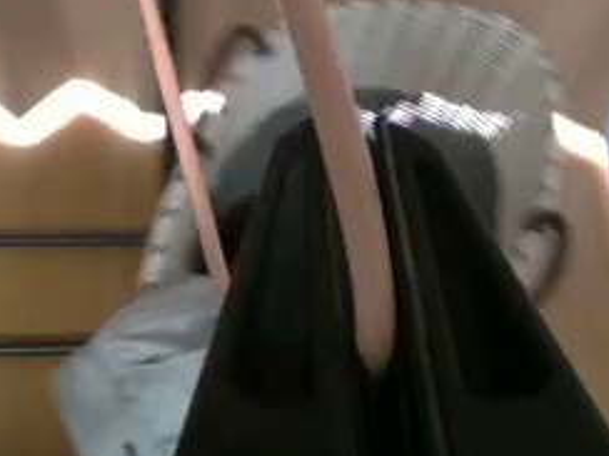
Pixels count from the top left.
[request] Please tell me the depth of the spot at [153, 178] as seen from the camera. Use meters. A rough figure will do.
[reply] 1.14 meters, roughly.
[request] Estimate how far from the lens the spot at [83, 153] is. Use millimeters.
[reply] 1136 millimeters, roughly.
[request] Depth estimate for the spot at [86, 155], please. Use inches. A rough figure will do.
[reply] Estimated at 45 inches.
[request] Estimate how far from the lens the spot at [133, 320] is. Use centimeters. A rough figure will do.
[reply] I'd say 59 centimeters.
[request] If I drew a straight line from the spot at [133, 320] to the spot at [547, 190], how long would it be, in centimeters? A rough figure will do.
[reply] I'd say 41 centimeters.
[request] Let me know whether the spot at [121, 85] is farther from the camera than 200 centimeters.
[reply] no
